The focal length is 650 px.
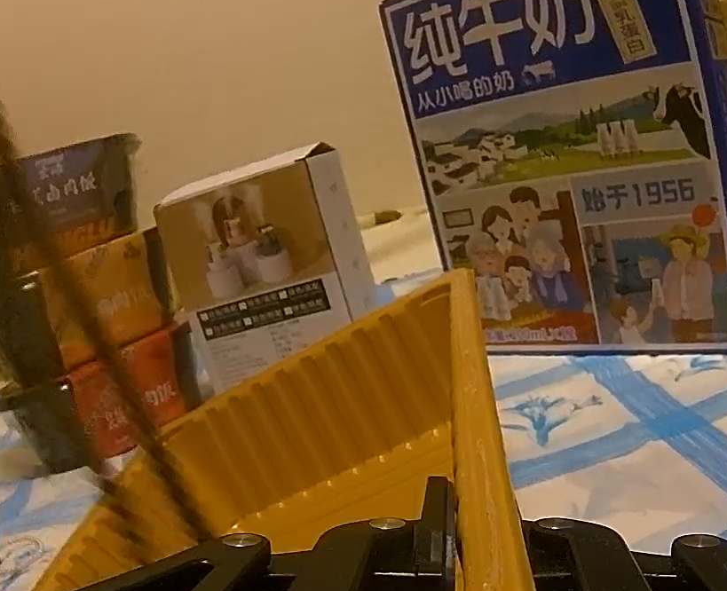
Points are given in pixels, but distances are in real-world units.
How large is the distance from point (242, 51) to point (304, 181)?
0.851 m

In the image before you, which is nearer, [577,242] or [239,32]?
[577,242]

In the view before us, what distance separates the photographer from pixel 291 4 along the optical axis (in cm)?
119.5

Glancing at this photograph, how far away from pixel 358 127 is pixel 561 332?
89.4 centimetres

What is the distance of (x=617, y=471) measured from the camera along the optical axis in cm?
28.7

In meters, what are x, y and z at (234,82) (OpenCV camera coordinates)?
(-0.255, -0.406, 1.217)

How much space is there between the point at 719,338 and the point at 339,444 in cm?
23.9

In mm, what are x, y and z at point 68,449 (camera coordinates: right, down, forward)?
(-244, 120, 494)

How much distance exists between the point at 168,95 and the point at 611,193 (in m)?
1.035

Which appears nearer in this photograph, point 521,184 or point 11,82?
point 521,184

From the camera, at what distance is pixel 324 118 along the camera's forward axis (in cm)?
124.4

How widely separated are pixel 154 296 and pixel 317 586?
50.3cm

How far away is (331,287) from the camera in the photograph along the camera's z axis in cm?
48.8

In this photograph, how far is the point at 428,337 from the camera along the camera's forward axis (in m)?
0.304

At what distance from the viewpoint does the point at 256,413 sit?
1.075 feet

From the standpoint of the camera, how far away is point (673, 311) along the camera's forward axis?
0.383m

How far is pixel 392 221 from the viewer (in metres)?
1.281

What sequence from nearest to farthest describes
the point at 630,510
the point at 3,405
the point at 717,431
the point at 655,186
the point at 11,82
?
the point at 630,510 < the point at 717,431 < the point at 655,186 < the point at 3,405 < the point at 11,82

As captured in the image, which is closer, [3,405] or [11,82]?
[3,405]

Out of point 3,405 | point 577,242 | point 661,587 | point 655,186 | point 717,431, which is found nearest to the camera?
point 661,587

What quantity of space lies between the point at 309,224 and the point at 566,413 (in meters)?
0.228

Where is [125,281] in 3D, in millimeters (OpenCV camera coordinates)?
(-197, -13, 523)

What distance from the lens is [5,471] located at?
543 millimetres
